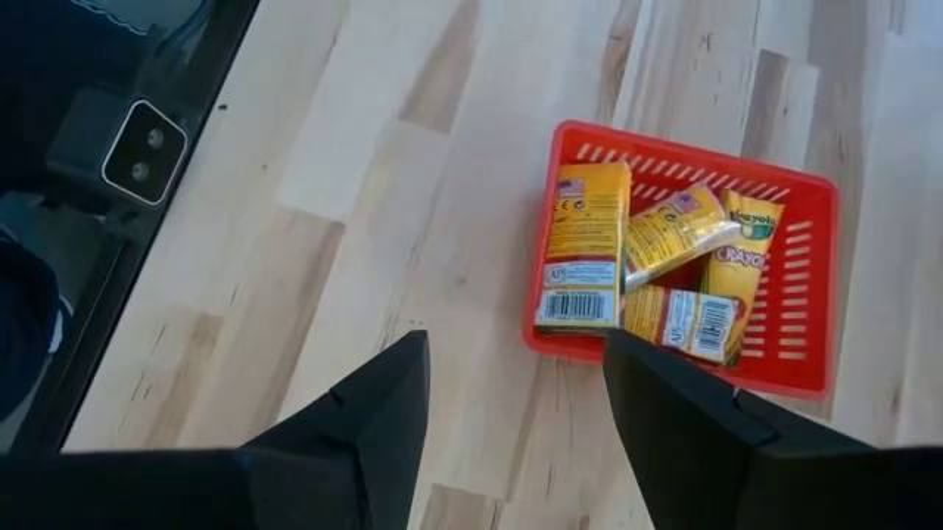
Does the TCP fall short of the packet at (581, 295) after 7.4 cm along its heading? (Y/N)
Y.
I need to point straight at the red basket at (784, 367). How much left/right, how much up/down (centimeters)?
14.7 to the right and 8.1 down
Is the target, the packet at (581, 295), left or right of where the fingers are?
right
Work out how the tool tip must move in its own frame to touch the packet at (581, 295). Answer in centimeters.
3.4 to the right, 3.2 down and 9.8 forward
